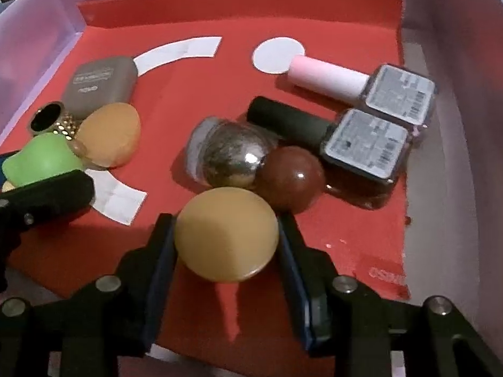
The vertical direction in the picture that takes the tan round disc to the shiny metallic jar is up.
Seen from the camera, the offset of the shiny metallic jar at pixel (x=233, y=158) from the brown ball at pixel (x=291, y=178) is 2.1 centimeters to the left, 0.7 centimeters up and 1.1 centimeters forward.
